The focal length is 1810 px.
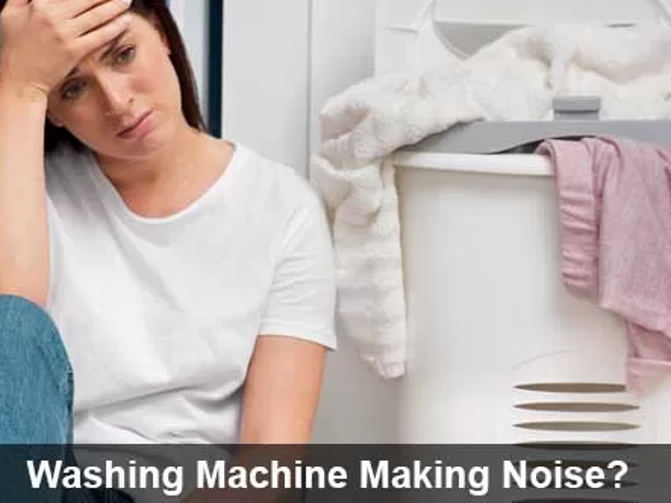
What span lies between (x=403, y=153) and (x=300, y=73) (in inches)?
14.7

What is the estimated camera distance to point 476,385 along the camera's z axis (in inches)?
78.0

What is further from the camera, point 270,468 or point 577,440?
point 577,440

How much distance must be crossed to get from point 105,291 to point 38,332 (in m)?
0.21

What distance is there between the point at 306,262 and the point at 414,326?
15.5 inches

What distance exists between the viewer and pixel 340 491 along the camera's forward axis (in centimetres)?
242

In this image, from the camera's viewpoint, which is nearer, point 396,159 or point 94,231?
point 94,231

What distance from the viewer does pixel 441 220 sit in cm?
197

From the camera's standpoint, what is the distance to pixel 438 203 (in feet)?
6.47

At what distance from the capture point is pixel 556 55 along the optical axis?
6.78 ft

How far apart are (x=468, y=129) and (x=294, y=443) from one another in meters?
0.48

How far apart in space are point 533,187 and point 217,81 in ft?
1.35

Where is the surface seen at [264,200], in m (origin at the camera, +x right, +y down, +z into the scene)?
(-0.07, -0.05, 1.67)

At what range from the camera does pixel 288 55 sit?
7.45 ft

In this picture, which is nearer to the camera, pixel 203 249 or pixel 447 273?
pixel 203 249

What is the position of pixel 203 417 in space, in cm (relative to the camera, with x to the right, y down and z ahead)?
(-12, 15, 164)

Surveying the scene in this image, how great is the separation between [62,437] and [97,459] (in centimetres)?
16

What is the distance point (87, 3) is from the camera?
1546mm

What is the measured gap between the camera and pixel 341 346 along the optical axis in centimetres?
233

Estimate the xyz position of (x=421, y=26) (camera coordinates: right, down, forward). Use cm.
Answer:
(11, -28, 223)

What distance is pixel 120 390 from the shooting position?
1620mm
